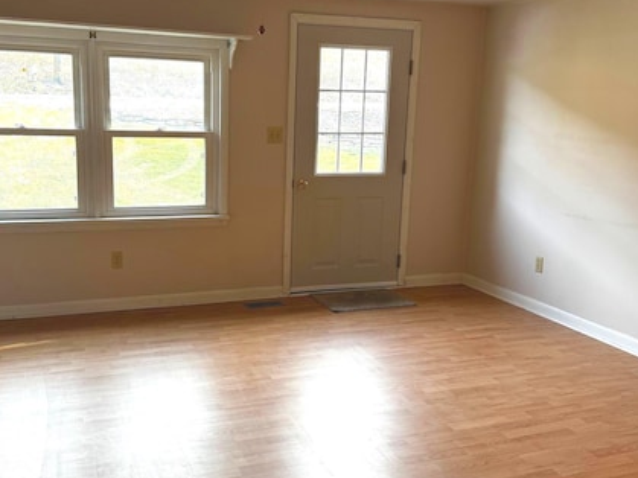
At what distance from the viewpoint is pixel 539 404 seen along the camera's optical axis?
125 inches

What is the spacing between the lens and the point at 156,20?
13.4ft

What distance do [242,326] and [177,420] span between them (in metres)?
1.35

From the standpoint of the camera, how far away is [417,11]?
4865 millimetres

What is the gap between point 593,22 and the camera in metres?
4.11

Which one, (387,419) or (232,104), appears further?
(232,104)

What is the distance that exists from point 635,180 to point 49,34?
374cm

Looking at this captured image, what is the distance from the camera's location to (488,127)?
16.8 feet

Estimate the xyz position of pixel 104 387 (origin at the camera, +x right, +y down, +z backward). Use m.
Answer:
(-1.09, 0.75, -3.10)

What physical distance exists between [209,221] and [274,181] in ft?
1.91

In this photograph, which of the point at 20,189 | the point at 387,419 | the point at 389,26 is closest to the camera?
the point at 387,419

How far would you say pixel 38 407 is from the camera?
286cm

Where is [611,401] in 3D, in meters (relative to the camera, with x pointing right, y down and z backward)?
(1.46, 0.81, -3.25)

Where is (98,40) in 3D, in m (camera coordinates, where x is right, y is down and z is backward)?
(-1.45, -1.30, -4.00)

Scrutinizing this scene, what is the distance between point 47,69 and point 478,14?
3.30m

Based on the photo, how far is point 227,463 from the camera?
8.17 feet

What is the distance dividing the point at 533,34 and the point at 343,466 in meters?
3.48

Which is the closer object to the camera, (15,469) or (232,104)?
(15,469)

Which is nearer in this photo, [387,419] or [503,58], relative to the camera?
[387,419]

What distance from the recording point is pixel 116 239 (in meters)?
4.27

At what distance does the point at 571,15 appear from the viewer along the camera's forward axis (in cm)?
426

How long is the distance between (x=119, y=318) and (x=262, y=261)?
1.16m

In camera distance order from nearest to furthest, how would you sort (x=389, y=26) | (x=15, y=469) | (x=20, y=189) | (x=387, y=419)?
(x=15, y=469), (x=387, y=419), (x=20, y=189), (x=389, y=26)
